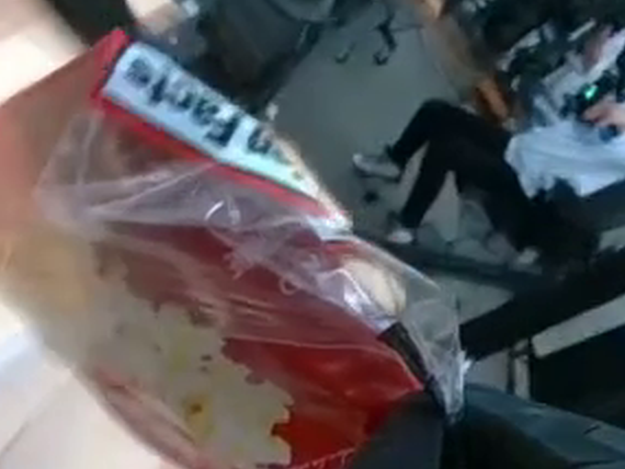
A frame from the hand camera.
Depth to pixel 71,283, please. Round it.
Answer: 14 cm
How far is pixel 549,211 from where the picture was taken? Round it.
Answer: 282 cm
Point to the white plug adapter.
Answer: I can't spot any white plug adapter.
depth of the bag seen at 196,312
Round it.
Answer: 13 cm
